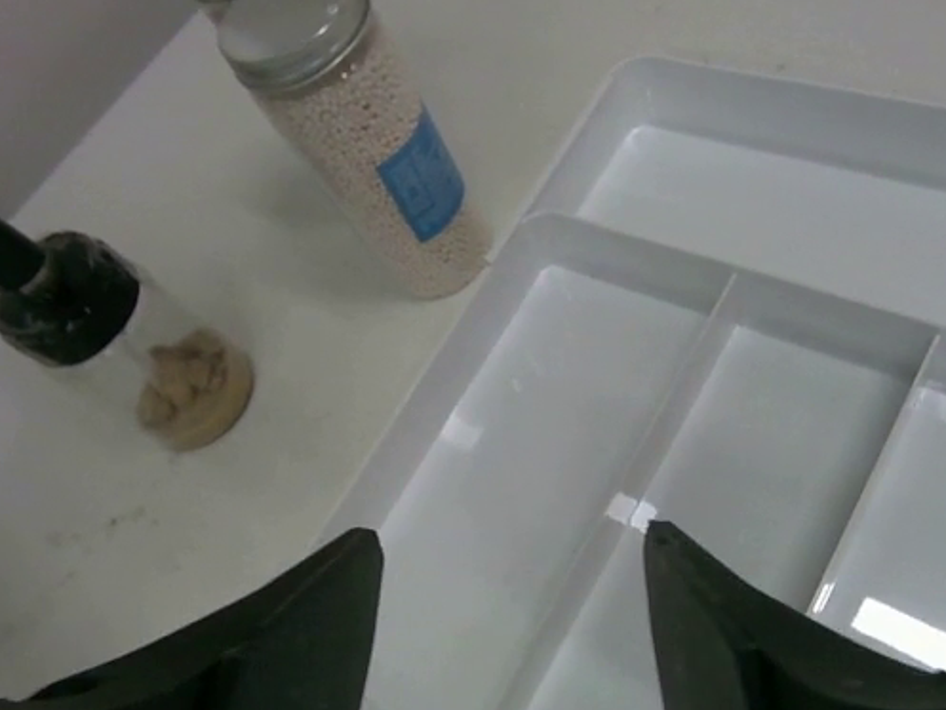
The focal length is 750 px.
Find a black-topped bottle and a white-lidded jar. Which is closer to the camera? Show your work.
Black-topped bottle: at (78, 309), depth: about 31.1 cm
White-lidded jar: at (307, 46), depth: about 26.3 cm
Comparison: 26.3 < 31.1
Closer to the camera: white-lidded jar
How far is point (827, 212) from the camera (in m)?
0.34
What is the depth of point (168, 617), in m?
0.36
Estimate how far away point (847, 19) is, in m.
0.39
